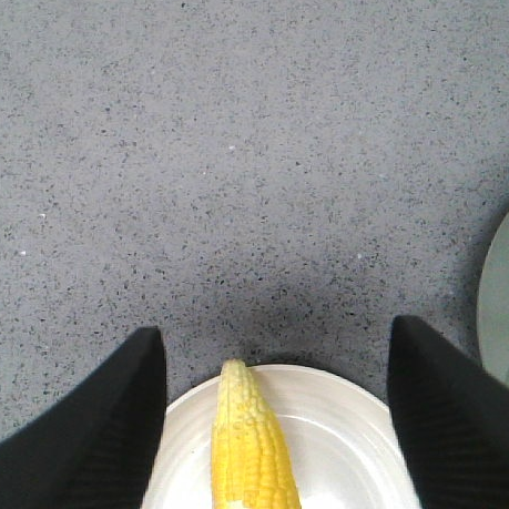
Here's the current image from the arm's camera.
Q: You're trying to reach the white plate at pixel <345, 452>. Move left or right?
A: Looks like right.
Q: Tell me the up/down offset of the white plate at pixel <345, 452> relative to the end effector's line of sight in the wrist image. [cm]
A: Move 17.7cm down.
Q: How far ahead along the tool axis is the white plate at pixel <345, 452> from the TCP? [cm]
A: The white plate at pixel <345, 452>: 15.3cm.
